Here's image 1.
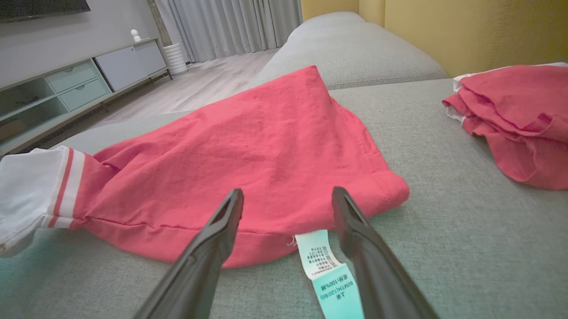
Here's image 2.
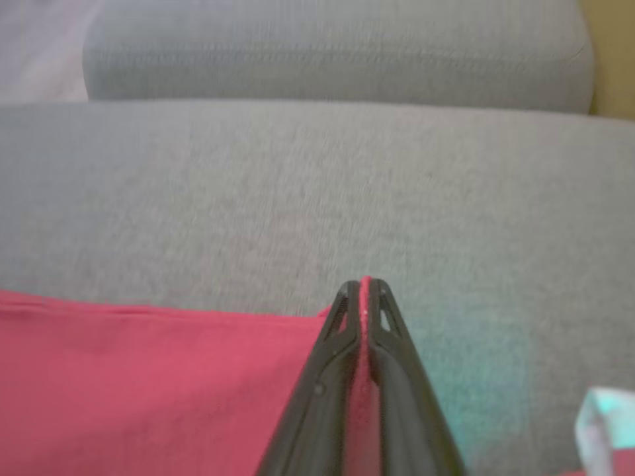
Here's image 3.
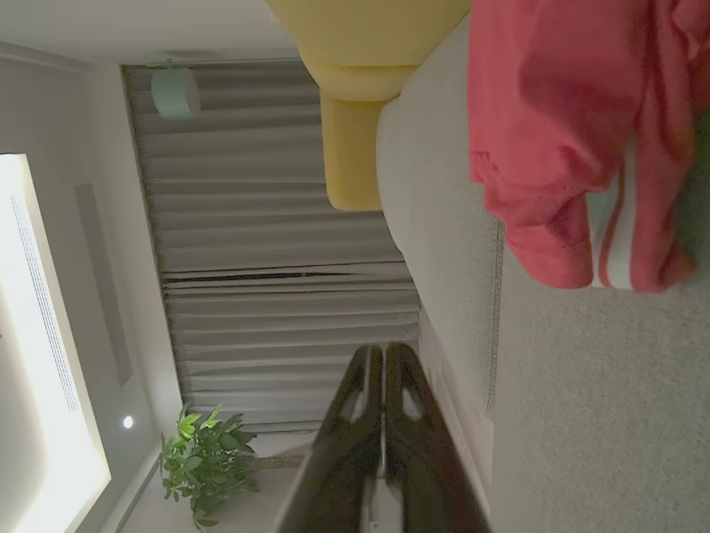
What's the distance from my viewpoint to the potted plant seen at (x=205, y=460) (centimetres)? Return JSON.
{"value_cm": 336.1}
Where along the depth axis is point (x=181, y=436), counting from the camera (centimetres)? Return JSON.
{"value_cm": 349.8}
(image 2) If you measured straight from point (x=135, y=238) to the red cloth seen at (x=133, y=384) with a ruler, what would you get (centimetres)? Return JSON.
{"value_cm": 6.4}
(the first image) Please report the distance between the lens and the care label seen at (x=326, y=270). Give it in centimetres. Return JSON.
{"value_cm": 13.6}
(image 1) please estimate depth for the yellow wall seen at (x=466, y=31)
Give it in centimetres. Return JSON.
{"value_cm": 47.6}
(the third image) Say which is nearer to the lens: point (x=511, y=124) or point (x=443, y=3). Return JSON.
{"value": "point (x=511, y=124)"}
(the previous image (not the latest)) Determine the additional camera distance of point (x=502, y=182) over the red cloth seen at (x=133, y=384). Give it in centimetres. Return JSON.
{"value_cm": 4.2}
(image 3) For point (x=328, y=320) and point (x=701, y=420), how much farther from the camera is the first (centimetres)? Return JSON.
{"value_cm": 383.8}
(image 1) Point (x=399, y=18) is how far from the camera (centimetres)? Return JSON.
{"value_cm": 95.7}
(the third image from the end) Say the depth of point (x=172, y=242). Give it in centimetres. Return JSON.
{"value_cm": 17.0}
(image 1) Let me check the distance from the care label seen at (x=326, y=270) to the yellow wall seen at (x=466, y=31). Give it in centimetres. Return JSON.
{"value_cm": 64.9}
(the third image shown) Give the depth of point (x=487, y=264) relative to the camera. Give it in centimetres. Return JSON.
{"value_cm": 57.9}
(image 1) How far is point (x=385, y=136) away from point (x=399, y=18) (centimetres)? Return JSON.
{"value_cm": 106.7}
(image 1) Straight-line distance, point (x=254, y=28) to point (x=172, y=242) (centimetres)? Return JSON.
{"value_cm": 380.5}
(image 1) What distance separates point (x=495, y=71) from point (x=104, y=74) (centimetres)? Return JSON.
{"value_cm": 264.2}
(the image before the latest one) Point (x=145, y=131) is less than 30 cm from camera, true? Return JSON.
{"value": true}
